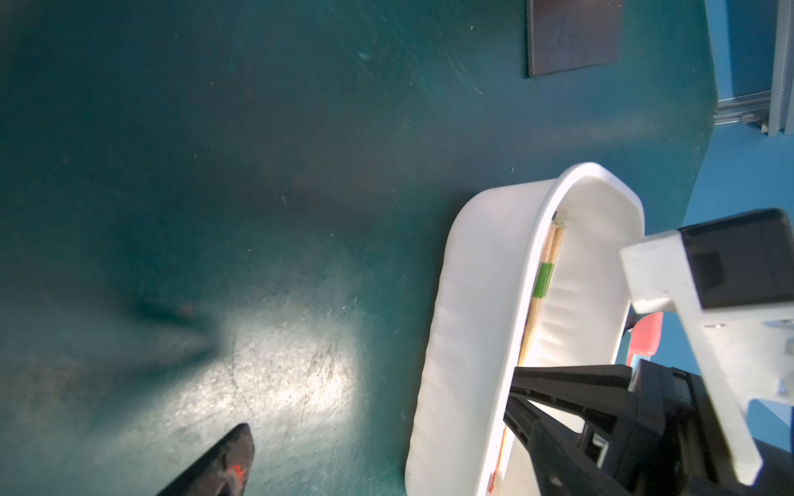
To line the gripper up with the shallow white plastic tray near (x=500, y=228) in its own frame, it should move 0.052 metres to the right and 0.040 metres up.
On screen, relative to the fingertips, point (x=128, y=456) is lower.
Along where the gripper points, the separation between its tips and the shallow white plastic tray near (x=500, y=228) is 0.063 metres.
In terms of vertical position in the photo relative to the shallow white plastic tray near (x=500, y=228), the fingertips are further down.
